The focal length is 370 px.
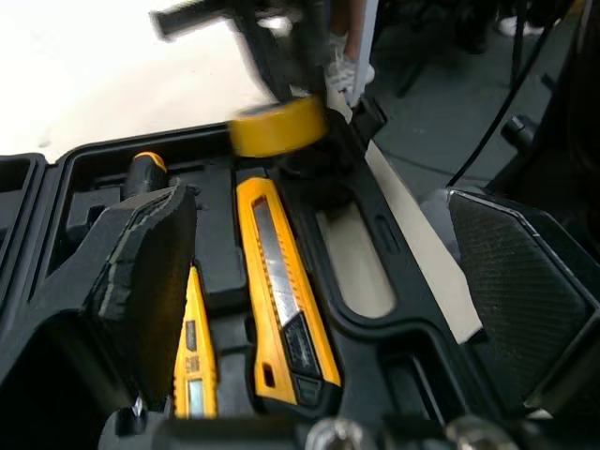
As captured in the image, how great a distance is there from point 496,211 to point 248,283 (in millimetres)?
131

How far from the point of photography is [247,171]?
24.4 cm

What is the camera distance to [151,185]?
0.229 metres

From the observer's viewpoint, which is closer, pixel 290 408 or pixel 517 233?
pixel 517 233

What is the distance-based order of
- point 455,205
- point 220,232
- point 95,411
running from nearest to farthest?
point 95,411
point 455,205
point 220,232

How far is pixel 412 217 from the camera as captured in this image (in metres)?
0.225

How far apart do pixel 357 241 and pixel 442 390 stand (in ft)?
0.287

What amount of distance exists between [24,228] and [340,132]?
202mm

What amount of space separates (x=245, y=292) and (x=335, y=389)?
0.205 ft

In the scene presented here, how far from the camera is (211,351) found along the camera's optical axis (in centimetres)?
16.4

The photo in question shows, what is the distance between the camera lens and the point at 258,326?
172mm

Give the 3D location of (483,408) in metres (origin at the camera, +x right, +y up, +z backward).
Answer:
(0.070, -0.071, -0.138)

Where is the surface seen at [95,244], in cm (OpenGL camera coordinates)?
(-3.5, -0.4, -6.3)

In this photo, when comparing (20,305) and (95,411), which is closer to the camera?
(95,411)

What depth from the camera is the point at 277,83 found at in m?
0.203

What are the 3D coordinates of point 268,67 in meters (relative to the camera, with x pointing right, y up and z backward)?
(-0.017, 0.085, -0.201)

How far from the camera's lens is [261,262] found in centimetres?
19.2

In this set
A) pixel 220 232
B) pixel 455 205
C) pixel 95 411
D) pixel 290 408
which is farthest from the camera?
pixel 220 232

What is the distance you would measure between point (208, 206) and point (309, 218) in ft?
0.201

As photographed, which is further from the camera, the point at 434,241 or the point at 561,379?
the point at 434,241

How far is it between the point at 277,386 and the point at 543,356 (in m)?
0.112

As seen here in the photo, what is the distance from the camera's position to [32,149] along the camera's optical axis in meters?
0.292

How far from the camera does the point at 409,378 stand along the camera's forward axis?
163mm
